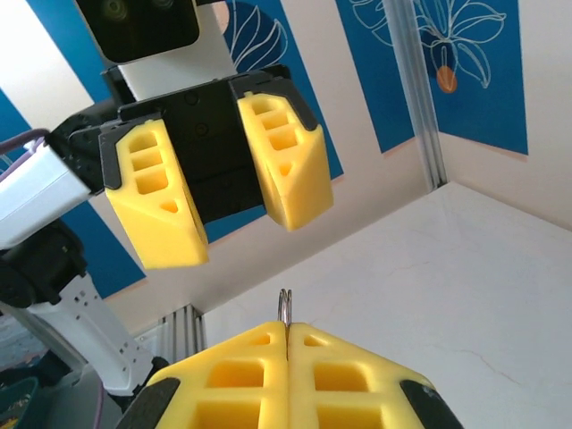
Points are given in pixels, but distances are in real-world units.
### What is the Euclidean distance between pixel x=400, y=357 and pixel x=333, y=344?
536 millimetres

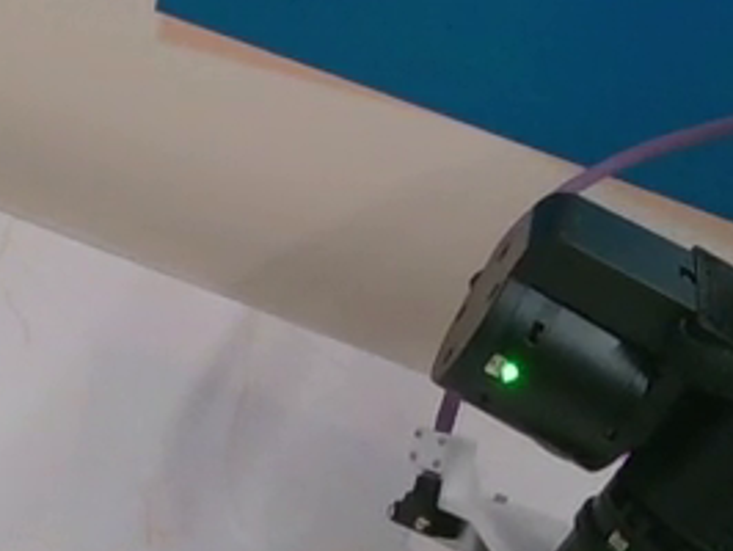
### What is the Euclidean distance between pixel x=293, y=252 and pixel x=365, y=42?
147 millimetres

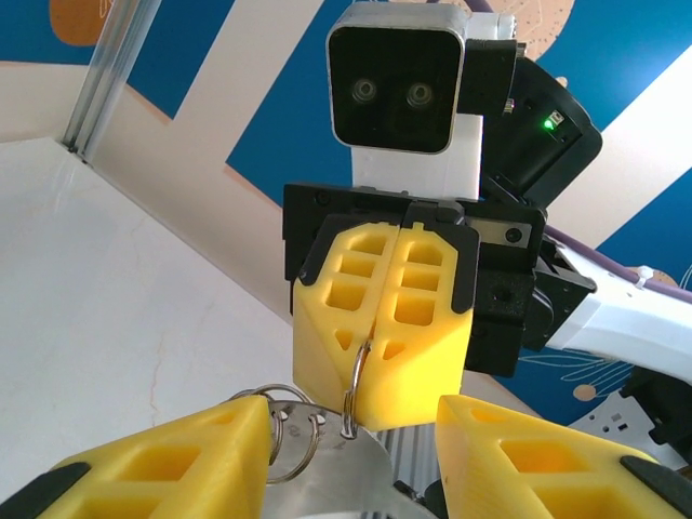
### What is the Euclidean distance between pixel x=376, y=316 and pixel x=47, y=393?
439 millimetres

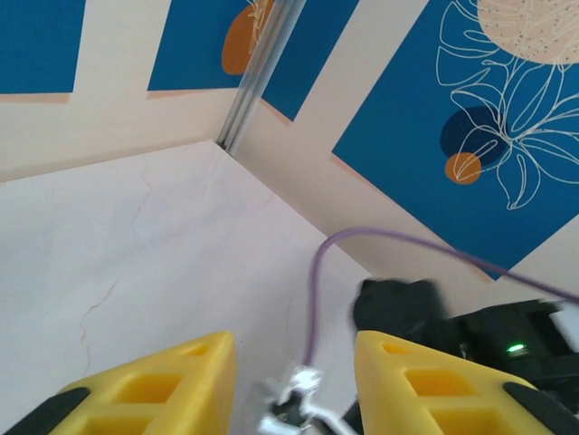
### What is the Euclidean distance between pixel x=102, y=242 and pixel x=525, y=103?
687 millimetres

